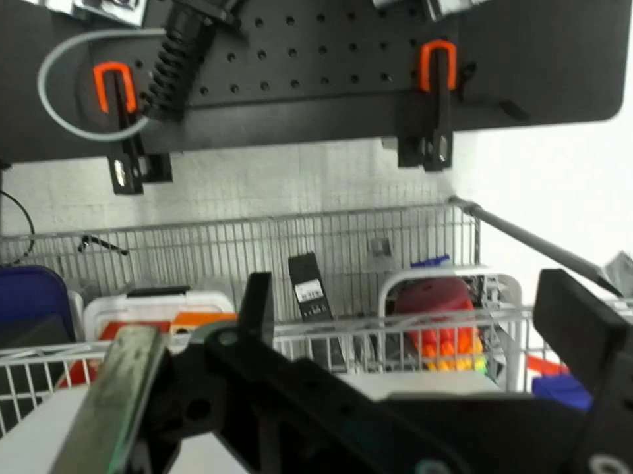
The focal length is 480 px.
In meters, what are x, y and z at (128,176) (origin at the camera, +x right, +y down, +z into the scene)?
(-0.147, -0.048, 0.381)

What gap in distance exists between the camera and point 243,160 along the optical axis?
3.194 feet

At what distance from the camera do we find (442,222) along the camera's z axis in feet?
3.258

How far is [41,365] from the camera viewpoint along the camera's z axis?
0.516 m

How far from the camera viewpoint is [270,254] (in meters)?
1.011

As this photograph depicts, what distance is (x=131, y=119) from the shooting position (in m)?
0.379

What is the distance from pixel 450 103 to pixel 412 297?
474 millimetres

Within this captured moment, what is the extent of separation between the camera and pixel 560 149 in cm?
99.4

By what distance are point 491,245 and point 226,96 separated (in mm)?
762

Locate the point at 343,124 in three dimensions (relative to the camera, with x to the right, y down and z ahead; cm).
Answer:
(2.2, -9.0, 38.3)

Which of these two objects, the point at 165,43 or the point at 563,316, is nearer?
the point at 563,316

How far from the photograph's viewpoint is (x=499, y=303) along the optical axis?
0.782m

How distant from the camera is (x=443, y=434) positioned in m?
0.086

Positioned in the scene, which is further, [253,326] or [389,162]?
[389,162]

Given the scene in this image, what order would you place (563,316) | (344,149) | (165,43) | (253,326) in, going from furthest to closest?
(344,149)
(165,43)
(563,316)
(253,326)

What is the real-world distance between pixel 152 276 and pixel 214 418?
0.967 m

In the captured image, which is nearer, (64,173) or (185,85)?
(185,85)

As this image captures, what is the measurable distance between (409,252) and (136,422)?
94.6 centimetres

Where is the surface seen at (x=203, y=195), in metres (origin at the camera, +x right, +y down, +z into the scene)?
(-0.230, -0.085, 0.988)

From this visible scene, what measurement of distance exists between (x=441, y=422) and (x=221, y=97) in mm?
331

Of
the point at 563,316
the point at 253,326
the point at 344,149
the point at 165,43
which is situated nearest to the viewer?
the point at 253,326

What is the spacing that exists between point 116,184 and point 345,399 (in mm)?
345

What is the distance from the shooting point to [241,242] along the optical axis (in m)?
1.005
